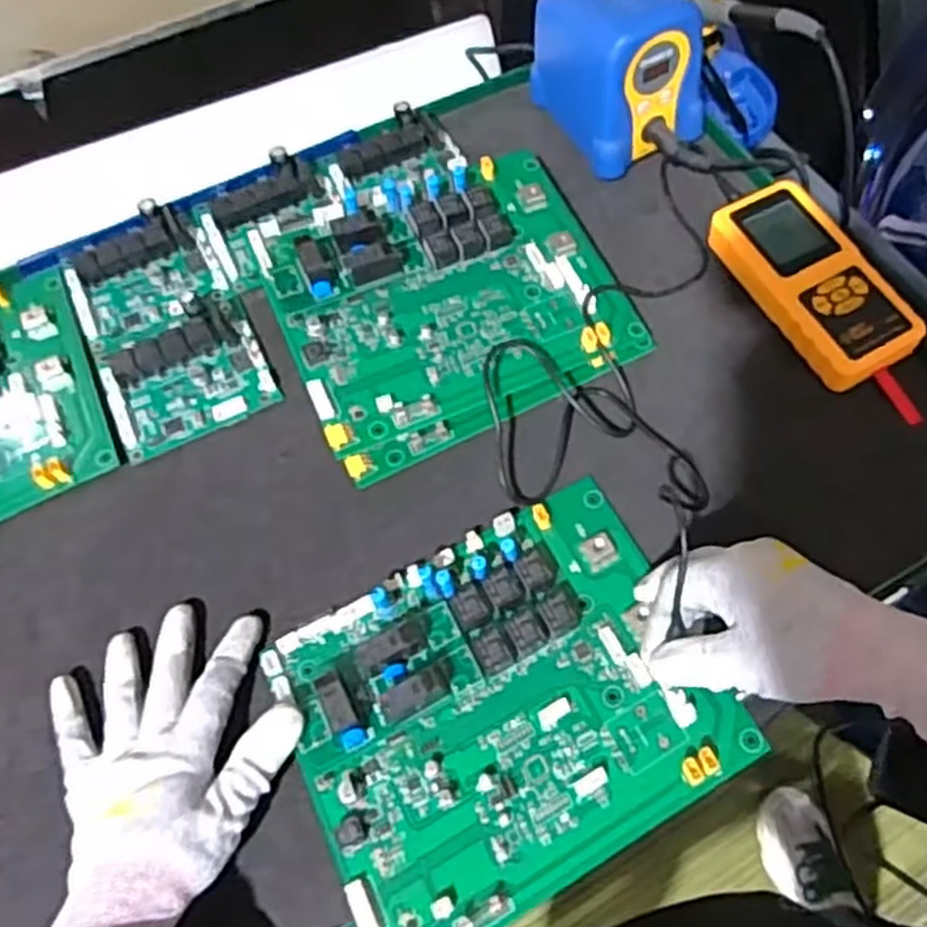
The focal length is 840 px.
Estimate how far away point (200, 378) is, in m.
0.512
